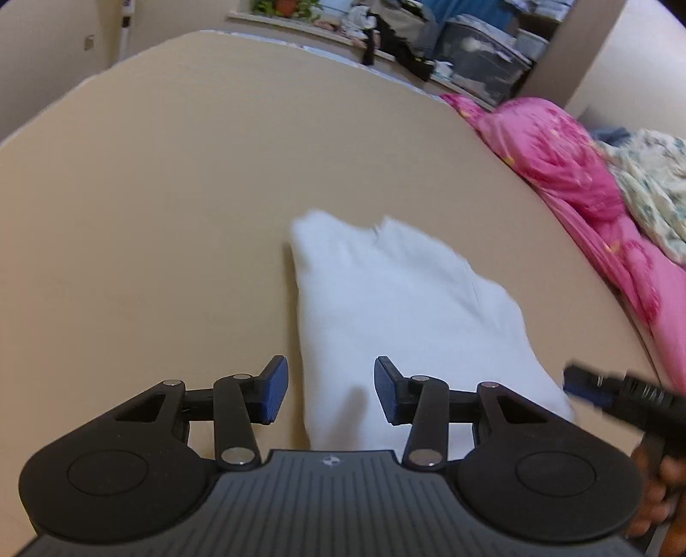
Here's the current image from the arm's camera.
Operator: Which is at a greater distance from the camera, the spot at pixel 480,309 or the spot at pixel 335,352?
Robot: That would be the spot at pixel 480,309.
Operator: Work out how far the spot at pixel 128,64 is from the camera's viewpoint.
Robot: It's roughly 54.2cm from the lens.
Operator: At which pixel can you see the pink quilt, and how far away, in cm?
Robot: 570,172, 83.6cm
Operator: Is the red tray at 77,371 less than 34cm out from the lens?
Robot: I don't see the red tray anywhere in the frame.
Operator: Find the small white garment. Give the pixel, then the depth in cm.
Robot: 399,309, 26.4cm
